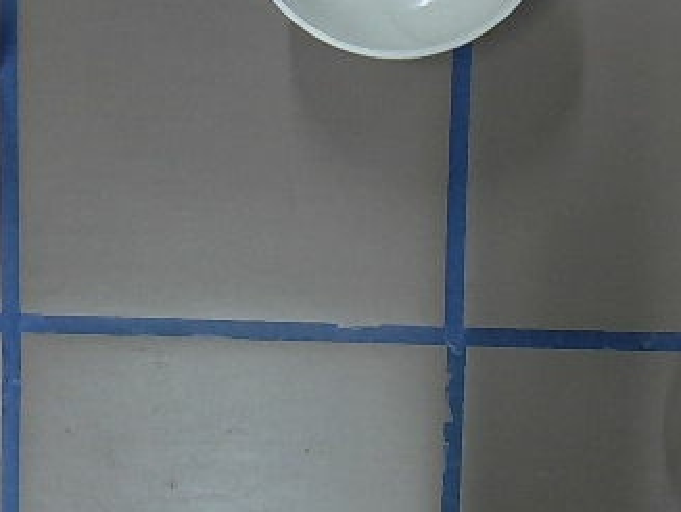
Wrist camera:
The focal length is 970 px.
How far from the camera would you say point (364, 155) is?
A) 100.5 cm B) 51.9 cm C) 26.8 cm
B)
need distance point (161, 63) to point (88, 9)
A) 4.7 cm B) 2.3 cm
A)
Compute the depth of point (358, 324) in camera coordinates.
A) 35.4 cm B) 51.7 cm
B)
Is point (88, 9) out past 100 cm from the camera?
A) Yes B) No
B)
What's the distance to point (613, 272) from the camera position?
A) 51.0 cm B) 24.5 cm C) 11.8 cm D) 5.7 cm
A)
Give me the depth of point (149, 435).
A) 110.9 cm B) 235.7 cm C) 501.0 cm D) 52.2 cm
D)
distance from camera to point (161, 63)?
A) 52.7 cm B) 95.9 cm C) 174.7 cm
A)
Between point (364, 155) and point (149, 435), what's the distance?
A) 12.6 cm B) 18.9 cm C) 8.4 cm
B)
